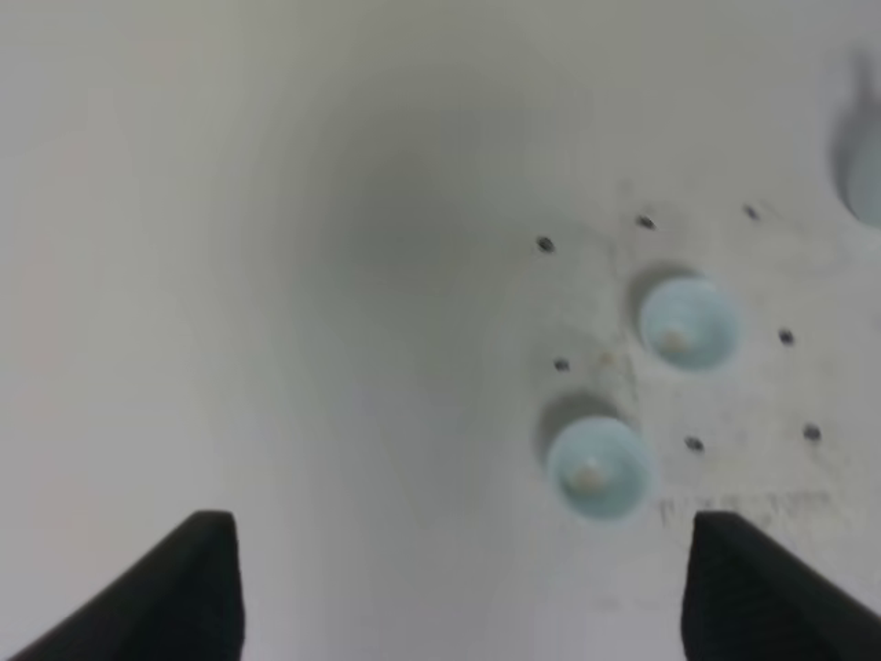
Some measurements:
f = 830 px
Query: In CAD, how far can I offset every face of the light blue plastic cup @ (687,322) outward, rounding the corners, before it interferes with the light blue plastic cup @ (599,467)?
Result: 5 cm
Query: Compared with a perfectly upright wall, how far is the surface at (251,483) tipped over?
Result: 90 deg
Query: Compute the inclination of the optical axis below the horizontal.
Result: 75 deg
